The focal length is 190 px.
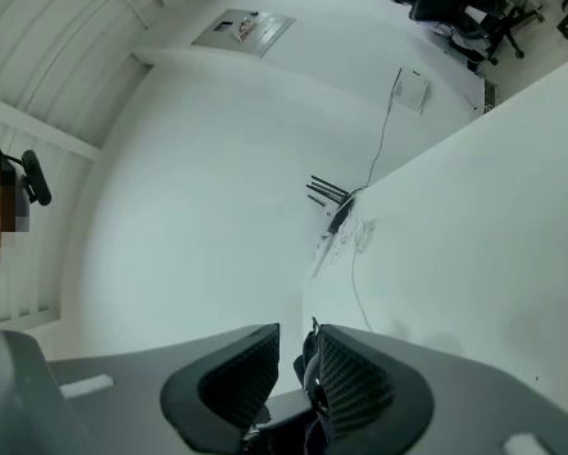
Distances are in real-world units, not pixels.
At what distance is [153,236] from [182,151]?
22.79 inches

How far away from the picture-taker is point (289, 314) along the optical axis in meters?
1.06

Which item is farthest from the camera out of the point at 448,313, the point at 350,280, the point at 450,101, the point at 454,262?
the point at 450,101

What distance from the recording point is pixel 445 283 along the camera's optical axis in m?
0.17

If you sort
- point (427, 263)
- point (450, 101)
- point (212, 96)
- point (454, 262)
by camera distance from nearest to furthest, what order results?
point (454, 262) < point (427, 263) < point (450, 101) < point (212, 96)

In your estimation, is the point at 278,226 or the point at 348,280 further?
the point at 278,226

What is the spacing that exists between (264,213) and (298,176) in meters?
0.29

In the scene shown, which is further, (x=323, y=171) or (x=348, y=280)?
(x=323, y=171)

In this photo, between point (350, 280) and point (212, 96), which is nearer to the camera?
point (350, 280)

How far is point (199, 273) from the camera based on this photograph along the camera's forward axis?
3.653ft

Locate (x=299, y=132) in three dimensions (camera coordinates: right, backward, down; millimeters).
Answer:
(87, -1112, -580)

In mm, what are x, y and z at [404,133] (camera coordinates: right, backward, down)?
(647, -880, -517)

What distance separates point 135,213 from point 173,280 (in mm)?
536

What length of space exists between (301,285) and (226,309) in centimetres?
47.7

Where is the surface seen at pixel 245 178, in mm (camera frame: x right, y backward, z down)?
(-229, -1123, -287)

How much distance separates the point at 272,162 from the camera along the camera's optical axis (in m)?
1.12

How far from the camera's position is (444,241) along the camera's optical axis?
19.6cm

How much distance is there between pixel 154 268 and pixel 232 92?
1.27m

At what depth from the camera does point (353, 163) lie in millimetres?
1074

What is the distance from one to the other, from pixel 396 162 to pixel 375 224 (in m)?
0.66

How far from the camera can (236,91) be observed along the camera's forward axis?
1.16 m

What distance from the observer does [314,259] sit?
100.8 centimetres

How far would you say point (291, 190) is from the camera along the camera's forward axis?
1.10m
